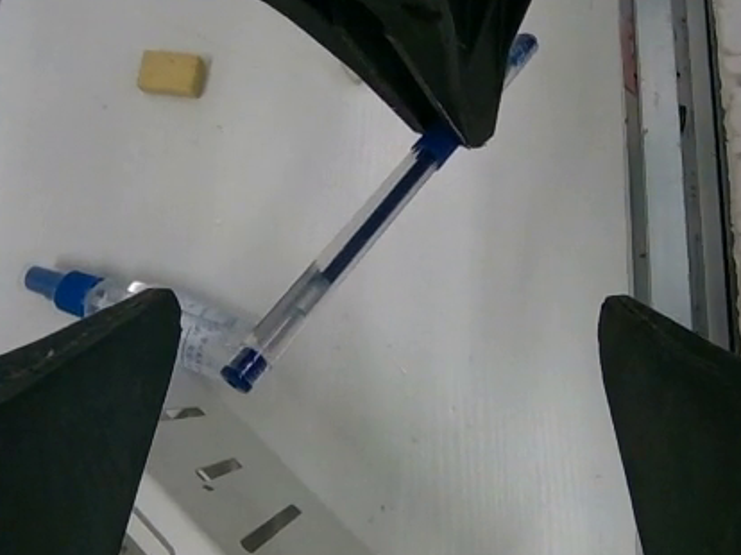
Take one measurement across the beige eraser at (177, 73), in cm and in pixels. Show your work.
Actual size ≈ 3.6 cm
Edges: (141, 70), (206, 77)
Size in the image = √((206 - 141)² + (77 - 70)²) = 65 px
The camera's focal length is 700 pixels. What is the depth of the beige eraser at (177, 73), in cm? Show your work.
Depth = focal length · actual size / size in the image = 700 · 3.6 / 65 = 38.8 cm
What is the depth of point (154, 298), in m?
0.141
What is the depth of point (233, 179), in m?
0.379
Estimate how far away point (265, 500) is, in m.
0.287
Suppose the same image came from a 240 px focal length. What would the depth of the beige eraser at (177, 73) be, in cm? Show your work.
Depth = focal length · actual size / size in the image = 240 · 3.6 / 65 = 13.3 cm
